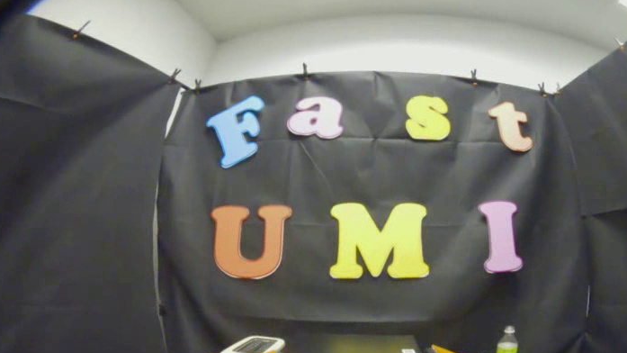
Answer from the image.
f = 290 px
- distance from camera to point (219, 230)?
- Approximately 111.6 centimetres
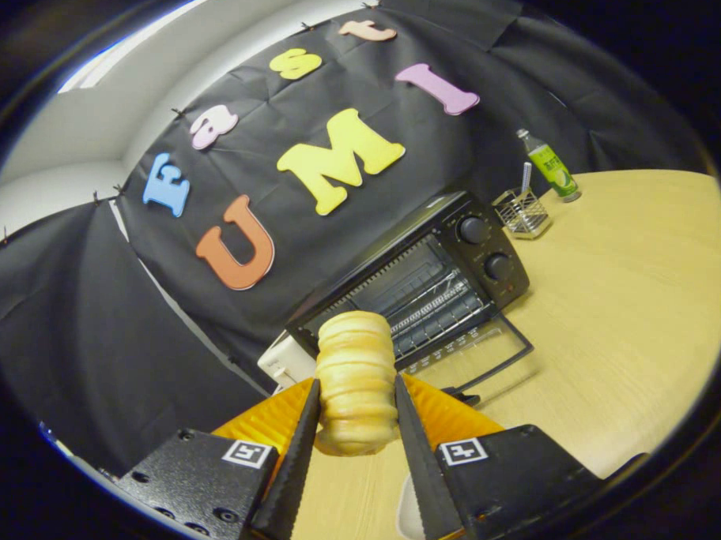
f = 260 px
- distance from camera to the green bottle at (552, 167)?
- Approximately 38.9 centimetres
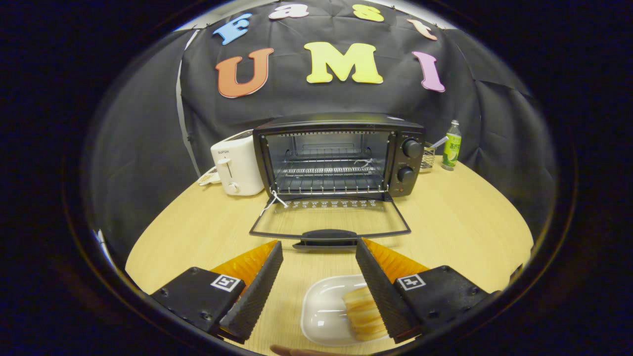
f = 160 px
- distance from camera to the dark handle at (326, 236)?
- Approximately 22.4 centimetres
